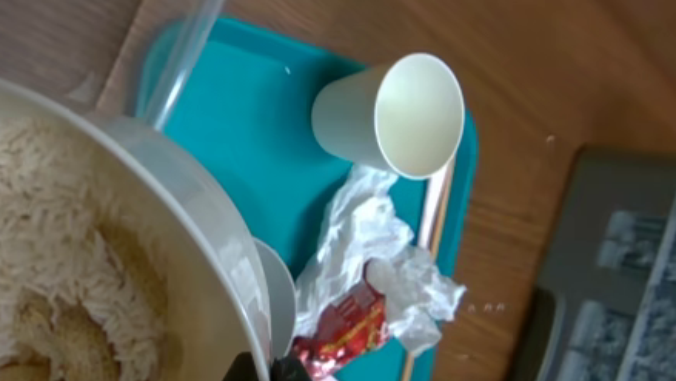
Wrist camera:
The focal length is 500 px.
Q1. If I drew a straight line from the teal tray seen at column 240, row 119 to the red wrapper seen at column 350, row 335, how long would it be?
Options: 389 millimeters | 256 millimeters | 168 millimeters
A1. 168 millimeters

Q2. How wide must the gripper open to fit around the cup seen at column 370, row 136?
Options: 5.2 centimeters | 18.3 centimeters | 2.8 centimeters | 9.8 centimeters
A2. 9.8 centimeters

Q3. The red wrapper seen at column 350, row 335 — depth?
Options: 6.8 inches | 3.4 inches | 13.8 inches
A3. 13.8 inches

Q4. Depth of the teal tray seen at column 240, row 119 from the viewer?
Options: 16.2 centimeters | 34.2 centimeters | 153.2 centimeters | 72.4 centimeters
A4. 34.2 centimeters

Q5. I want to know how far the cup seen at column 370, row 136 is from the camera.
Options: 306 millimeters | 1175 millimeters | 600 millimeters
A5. 306 millimeters

